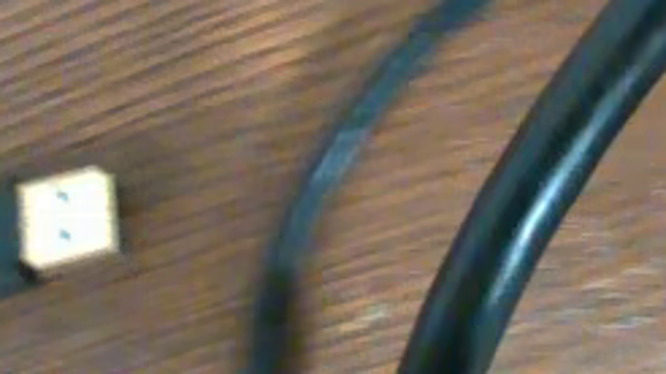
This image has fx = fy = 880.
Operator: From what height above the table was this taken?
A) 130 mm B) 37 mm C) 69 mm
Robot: A
